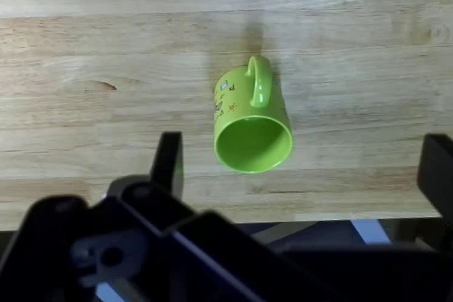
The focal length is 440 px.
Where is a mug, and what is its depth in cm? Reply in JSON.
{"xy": [252, 127], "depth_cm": 55.1}
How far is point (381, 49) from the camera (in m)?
0.516
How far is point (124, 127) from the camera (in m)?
0.586
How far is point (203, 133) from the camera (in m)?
0.594
